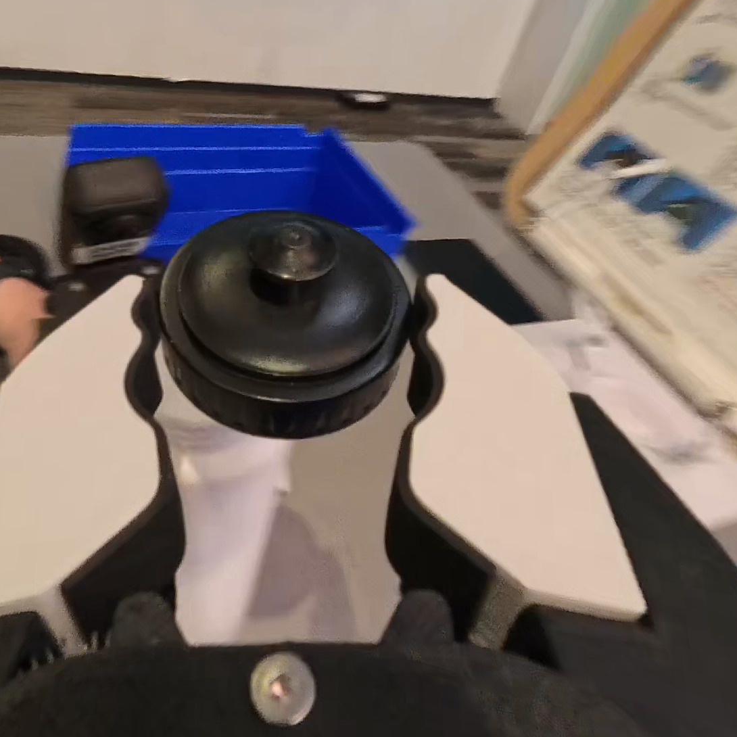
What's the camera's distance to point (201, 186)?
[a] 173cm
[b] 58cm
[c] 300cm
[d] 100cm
[b]
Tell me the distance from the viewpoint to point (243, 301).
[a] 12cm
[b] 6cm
[a]
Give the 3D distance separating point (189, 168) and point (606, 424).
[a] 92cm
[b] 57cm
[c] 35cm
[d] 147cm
[b]
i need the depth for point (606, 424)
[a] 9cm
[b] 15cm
[a]
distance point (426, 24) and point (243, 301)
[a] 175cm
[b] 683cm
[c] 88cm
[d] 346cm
[d]
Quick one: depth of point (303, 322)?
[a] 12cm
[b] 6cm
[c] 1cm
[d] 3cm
[a]
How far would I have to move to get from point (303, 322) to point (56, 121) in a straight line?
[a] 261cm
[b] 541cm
[a]
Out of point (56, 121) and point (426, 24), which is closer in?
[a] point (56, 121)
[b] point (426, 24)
[a]
